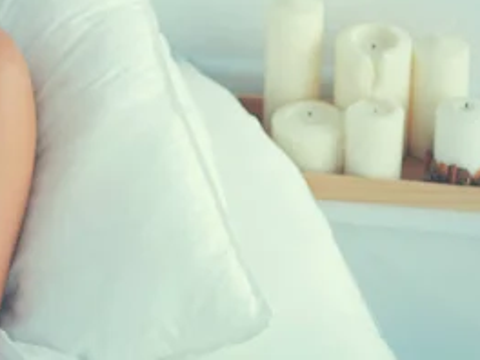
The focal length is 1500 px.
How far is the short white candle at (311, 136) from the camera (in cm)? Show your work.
Opposite edges: (270, 134), (344, 134)
Actual span ≈ 8.4 cm
Span in the image = 344 - 270 = 74 px
Depth = focal length × actual span / span in the image = 1500 × 8.4 / 74 = 170.3 cm
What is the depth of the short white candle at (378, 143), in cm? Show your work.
Opposite edges: (374, 98), (374, 178)
Actual span ≈ 9.1 cm
Span in the image = 178 - 98 = 80 px
Depth = focal length × actual span / span in the image = 1500 × 9.1 / 80 = 170.6 cm
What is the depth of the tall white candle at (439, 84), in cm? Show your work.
Opposite edges: (434, 35), (426, 157)
Actual span ≈ 14.1 cm
Span in the image = √((434 - 426)² + (157 - 35)²) = 122 px
Depth = focal length × actual span / span in the image = 1500 × 14.1 / 122 = 173.4 cm
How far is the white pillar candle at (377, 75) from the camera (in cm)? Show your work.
Opposite edges: (406, 32), (407, 118)
Actual span ≈ 9.8 cm
Span in the image = √((407 - 406)² + (118 - 32)²) = 86 px
Depth = focal length × actual span / span in the image = 1500 × 9.8 / 86 = 170.9 cm
